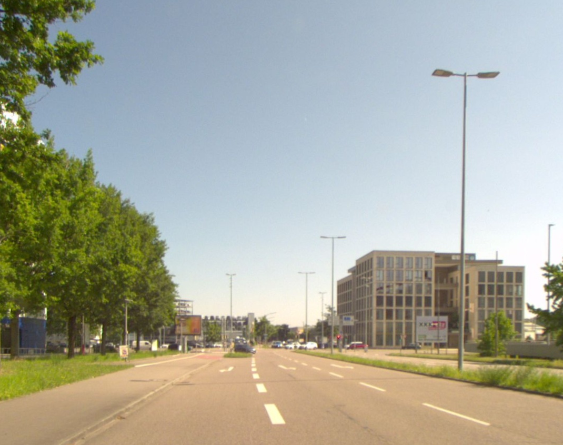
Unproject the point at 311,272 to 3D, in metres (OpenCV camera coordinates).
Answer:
(4.34, 7.75, 73.58)

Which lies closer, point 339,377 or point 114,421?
point 114,421

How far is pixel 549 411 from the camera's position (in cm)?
1005

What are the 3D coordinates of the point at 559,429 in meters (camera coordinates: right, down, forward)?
(4.97, 3.67, 8.16)

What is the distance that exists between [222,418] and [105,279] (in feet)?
78.8

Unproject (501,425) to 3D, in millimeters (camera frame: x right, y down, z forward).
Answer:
(4225, 3835, 8720)

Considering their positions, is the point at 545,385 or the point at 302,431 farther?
the point at 545,385

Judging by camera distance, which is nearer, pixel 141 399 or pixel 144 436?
pixel 144 436

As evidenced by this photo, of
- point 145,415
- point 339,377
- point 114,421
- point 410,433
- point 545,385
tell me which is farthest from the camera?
point 339,377

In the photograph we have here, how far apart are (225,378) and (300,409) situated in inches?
440

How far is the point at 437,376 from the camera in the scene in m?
18.8

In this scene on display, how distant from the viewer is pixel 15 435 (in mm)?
7413

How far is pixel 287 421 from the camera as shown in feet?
30.9

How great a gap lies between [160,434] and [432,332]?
7472 cm

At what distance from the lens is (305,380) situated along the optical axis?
61.9 feet

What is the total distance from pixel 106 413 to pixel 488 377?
11.3 metres

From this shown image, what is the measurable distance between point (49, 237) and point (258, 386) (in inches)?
583

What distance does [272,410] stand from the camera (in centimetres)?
1098

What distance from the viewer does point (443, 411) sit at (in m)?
10.5

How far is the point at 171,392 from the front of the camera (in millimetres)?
15781

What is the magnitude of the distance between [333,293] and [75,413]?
4038 cm

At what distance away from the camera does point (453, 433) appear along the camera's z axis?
790 centimetres

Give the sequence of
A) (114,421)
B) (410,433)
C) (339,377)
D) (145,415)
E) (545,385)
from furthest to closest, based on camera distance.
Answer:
(339,377), (545,385), (145,415), (114,421), (410,433)
